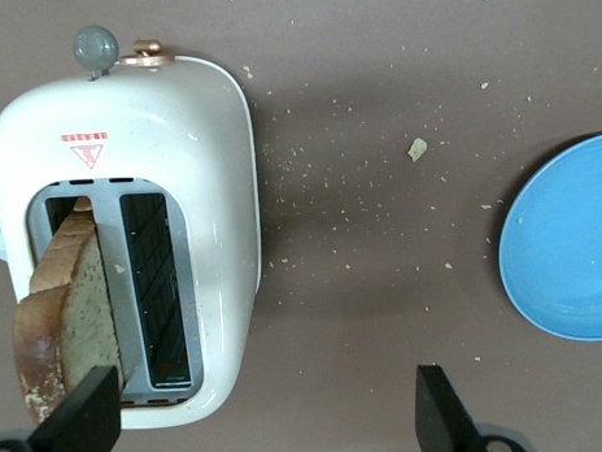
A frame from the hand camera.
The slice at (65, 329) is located 119 mm from the end effector's fingertips.
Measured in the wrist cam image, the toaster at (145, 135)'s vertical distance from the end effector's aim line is 80 mm up.
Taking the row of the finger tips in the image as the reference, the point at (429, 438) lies below it.
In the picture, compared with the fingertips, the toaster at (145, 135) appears higher.
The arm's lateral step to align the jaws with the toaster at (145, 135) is 70 mm to the left.
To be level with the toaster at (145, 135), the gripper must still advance 103 mm.
